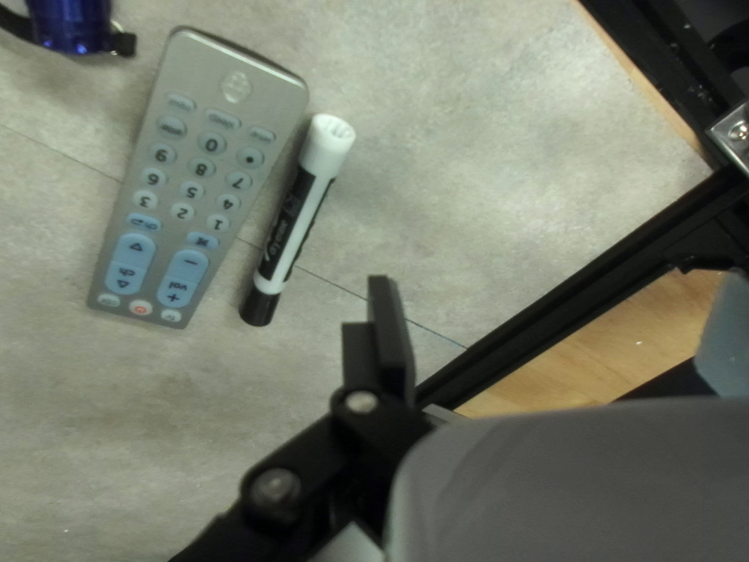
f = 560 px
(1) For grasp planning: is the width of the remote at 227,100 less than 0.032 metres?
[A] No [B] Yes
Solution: A
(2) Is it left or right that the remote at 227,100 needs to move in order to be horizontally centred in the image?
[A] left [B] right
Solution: B
